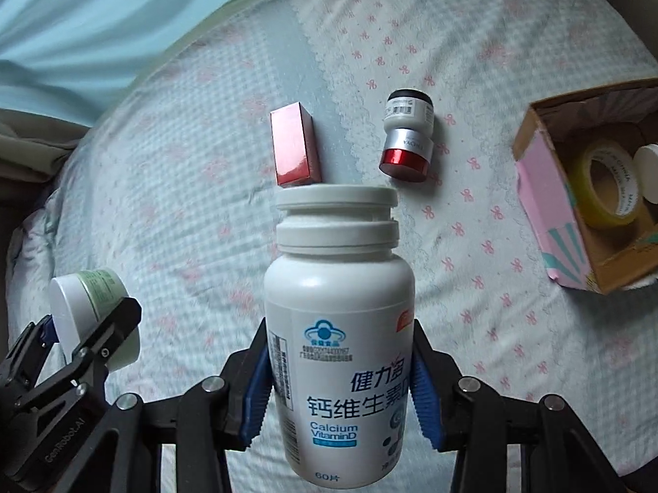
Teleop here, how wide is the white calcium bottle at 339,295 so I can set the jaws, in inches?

About 1.7 inches, judging by the image.

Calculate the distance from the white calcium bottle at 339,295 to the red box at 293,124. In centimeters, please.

It comes to 30.9 centimeters.

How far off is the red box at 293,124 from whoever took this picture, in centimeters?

Roughly 33.4 centimeters from the viewpoint.

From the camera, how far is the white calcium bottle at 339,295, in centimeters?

It's roughly 7.7 centimeters from the lens.

